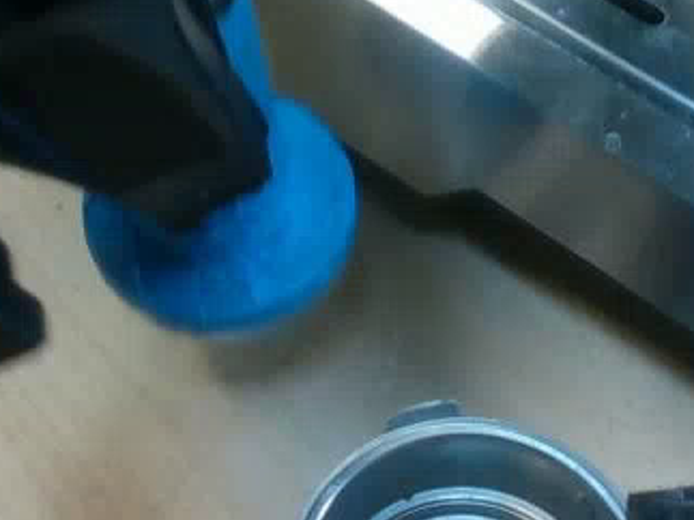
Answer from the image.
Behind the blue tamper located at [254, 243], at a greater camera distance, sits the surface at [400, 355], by 4.4 centimetres.
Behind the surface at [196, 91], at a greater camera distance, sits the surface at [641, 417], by 9.6 centimetres.
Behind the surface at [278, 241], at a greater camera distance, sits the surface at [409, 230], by 6.0 centimetres.
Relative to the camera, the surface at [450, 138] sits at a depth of 26.1 centimetres.
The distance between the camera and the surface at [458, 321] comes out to 27.8 centimetres.
